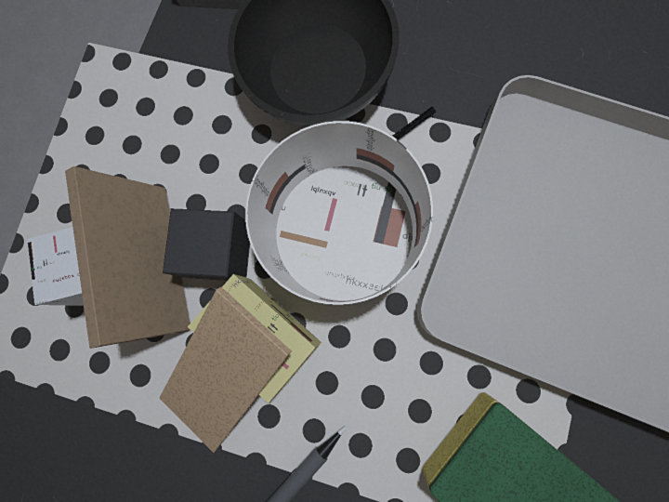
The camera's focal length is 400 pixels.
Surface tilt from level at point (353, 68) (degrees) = 0
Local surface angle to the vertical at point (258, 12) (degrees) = 21
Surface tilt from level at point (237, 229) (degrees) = 90
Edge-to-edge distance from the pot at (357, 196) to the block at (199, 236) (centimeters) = 2
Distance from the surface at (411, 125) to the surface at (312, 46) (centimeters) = 10
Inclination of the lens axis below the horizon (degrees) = 81
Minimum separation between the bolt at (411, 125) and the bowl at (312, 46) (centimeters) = 3
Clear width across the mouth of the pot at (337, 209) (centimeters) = 10
